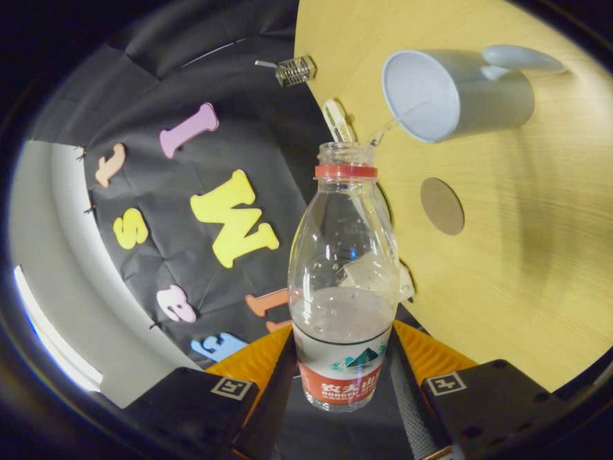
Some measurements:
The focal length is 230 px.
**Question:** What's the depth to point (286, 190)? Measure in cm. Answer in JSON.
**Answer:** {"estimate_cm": 80.7}

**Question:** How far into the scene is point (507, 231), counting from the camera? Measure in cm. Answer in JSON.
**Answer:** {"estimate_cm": 17.9}

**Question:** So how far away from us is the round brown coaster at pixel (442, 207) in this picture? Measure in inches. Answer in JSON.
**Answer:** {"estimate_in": 11.8}

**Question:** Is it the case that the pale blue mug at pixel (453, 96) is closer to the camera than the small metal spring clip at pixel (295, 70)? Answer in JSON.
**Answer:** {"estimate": true}

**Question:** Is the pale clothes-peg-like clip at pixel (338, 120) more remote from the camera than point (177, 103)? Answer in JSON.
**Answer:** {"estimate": false}

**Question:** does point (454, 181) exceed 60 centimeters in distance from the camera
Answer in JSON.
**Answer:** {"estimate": false}

